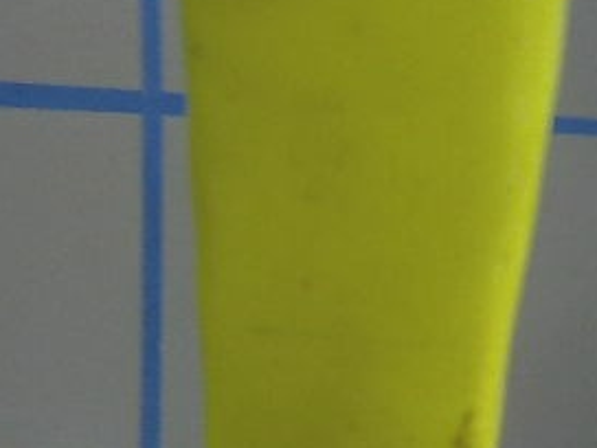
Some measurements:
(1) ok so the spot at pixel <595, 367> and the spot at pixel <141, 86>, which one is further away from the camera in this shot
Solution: The spot at pixel <595, 367>
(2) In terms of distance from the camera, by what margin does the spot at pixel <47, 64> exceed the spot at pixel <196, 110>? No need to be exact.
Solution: 274 mm
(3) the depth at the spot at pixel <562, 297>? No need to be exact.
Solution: 606 mm
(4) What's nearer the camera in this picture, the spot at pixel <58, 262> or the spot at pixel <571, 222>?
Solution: The spot at pixel <58, 262>
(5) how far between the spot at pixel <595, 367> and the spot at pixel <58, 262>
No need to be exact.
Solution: 360 mm
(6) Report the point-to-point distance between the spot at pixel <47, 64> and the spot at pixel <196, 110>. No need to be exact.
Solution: 292 mm
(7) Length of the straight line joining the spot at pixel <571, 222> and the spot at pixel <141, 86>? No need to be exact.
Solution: 294 mm
